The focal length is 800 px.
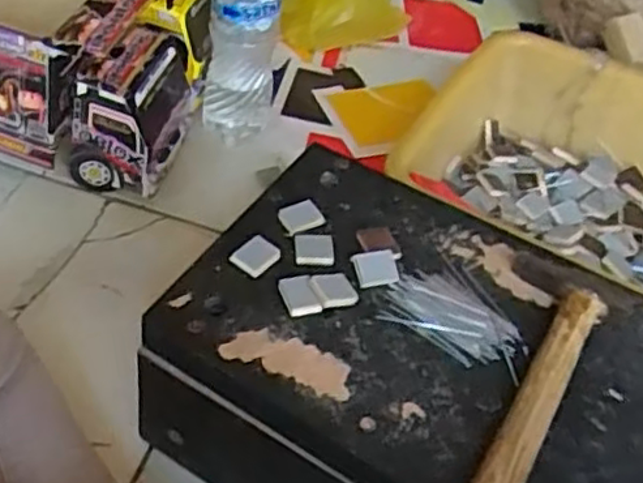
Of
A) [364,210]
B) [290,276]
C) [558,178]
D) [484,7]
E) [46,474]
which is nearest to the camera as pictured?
[46,474]

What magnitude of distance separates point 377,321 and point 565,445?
0.383 ft

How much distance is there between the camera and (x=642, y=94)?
74.1 centimetres

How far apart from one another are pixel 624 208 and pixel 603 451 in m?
0.330

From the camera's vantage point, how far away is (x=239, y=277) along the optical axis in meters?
0.494

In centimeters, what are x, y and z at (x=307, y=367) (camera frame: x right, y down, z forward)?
(-0.9, 7.0, 45.7)

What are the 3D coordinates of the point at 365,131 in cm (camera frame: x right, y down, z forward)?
(4.4, -11.4, 83.4)

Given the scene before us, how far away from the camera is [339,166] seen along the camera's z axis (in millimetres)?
584

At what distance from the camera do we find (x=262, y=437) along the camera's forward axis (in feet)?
1.530

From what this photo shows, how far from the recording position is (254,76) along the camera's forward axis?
0.730 metres

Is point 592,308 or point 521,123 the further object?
point 521,123

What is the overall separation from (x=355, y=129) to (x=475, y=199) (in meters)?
0.192

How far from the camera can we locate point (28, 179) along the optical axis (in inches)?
28.08

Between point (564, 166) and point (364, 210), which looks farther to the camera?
point (564, 166)

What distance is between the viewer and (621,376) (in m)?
0.488

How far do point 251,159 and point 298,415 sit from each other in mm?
378

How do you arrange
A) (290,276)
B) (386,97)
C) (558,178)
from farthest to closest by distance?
(386,97) → (558,178) → (290,276)

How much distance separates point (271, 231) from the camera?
52.2 cm

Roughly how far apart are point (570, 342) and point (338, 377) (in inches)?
5.22

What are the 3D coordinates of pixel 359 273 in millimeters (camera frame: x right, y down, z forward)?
(22, 19, 506)

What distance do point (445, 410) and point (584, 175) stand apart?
364mm

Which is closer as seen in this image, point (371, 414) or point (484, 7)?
point (371, 414)

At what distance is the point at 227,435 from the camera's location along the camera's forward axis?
1.594 feet
